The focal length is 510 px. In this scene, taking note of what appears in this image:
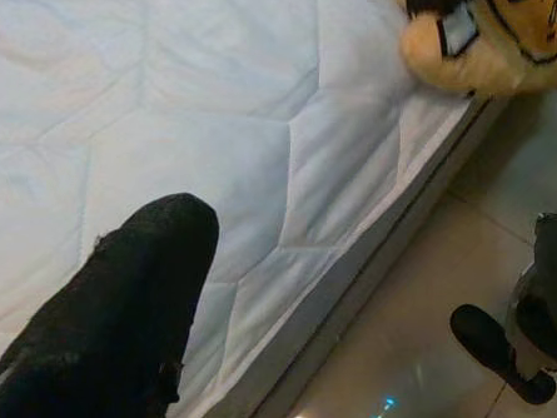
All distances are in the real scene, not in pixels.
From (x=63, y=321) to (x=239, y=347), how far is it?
28.7 cm

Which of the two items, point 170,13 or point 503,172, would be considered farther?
point 503,172

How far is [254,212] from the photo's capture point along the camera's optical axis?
12.76 inches

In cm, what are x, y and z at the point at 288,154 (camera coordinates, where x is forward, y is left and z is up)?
(33.2, -0.7, 3.5)

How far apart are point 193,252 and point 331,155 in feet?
0.86

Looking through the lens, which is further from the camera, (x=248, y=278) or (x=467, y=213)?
(x=467, y=213)

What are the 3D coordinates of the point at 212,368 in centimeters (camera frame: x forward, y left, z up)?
(33.4, 4.1, -10.0)

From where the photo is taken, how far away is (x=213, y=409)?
365 millimetres

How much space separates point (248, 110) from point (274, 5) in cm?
7.9

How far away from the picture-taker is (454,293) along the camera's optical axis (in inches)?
32.29

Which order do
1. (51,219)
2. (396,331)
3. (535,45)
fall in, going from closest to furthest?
(51,219) → (535,45) → (396,331)

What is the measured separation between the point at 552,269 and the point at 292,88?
0.26m

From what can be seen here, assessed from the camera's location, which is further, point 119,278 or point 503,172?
point 503,172

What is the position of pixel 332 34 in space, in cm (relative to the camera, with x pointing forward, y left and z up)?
(34.5, -3.7, 11.9)

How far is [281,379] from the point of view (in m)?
0.56

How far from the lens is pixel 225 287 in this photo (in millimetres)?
322

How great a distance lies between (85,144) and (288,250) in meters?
0.14

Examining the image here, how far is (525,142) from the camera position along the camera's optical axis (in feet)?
2.91

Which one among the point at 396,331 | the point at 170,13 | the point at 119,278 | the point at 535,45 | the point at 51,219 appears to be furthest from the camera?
the point at 396,331

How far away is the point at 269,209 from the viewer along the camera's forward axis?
32.9cm

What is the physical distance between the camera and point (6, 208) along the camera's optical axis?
306 mm

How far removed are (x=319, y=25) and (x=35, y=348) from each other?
1.048 ft

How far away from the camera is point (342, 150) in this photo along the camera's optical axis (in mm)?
351
